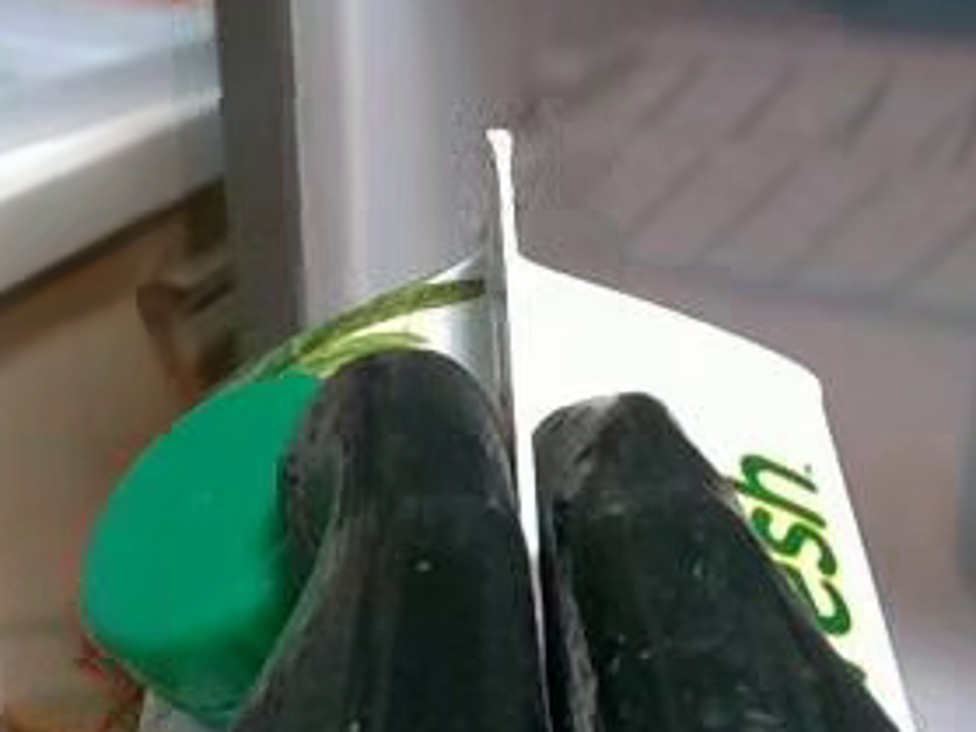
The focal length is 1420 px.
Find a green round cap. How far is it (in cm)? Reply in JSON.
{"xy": [190, 586], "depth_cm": 10.4}
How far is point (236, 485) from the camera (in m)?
0.111
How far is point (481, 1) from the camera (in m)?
0.380
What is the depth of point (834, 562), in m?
0.126
